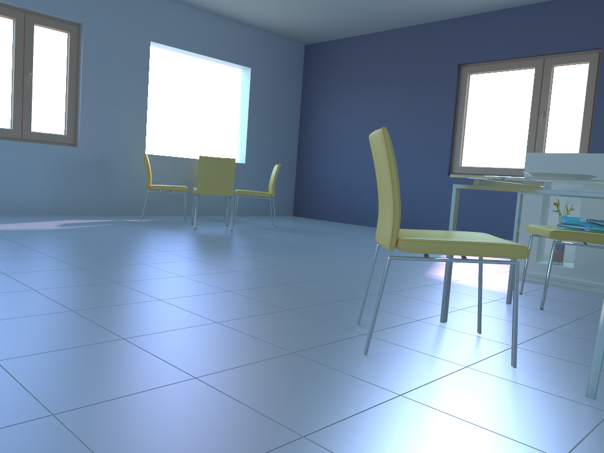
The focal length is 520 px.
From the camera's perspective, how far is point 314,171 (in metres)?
7.50

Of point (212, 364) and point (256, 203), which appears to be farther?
point (256, 203)

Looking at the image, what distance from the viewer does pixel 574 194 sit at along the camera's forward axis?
1.74m

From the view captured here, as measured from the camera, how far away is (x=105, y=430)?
1.04 metres

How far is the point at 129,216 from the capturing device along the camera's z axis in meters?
5.80

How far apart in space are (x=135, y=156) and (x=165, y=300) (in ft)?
13.7

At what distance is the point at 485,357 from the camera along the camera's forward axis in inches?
66.2

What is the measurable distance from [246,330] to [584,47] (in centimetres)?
481

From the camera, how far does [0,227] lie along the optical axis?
4.08 metres

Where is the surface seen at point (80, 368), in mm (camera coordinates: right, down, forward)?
(-571, 367, 1349)

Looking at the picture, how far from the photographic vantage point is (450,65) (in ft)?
19.7

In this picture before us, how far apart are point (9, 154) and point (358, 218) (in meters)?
4.10

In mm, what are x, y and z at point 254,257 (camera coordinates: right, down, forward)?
(-315, 205, 3466)

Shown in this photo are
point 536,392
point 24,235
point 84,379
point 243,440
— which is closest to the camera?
point 243,440

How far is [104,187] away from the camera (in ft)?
18.7

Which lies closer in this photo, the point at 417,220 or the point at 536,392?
the point at 536,392

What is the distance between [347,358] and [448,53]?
208 inches

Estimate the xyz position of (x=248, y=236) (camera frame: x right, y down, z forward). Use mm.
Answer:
(-481, 88, 4709)

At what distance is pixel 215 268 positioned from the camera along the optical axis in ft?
9.66

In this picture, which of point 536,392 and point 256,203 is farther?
point 256,203

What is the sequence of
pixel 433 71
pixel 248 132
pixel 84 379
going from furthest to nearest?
1. pixel 248 132
2. pixel 433 71
3. pixel 84 379

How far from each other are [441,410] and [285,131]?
6563 millimetres

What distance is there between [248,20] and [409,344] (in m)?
5.79
